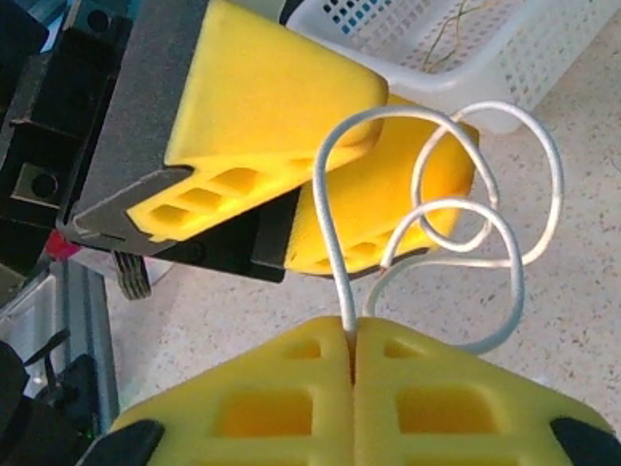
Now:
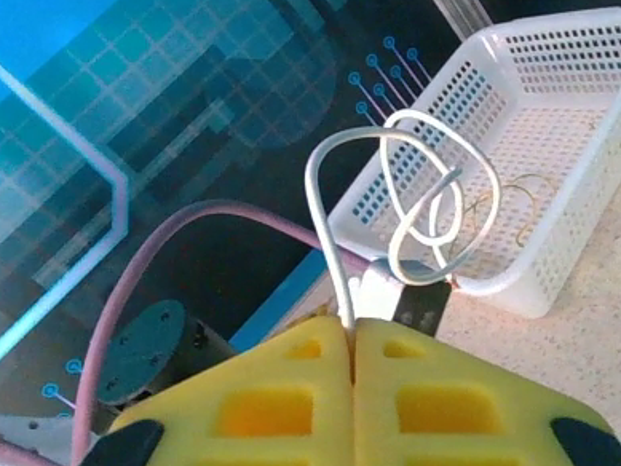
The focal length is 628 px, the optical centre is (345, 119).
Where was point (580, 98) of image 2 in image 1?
out of view
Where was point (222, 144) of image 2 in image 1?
out of view
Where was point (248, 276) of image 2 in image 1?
hidden
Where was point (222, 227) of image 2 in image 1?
hidden
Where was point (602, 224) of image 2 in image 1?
[603, 37]
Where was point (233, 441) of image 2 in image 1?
on the gripper
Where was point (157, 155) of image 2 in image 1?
out of view
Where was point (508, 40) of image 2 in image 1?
out of view
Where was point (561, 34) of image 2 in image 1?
out of view
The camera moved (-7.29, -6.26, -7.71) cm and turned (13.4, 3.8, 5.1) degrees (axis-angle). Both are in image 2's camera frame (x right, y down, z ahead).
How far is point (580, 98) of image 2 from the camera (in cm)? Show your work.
Match in image 1: out of view, so can't triangulate
Depth ≈ 72.2 cm
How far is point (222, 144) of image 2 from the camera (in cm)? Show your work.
Match in image 1: out of view, so can't triangulate
Depth ≈ 78.6 cm
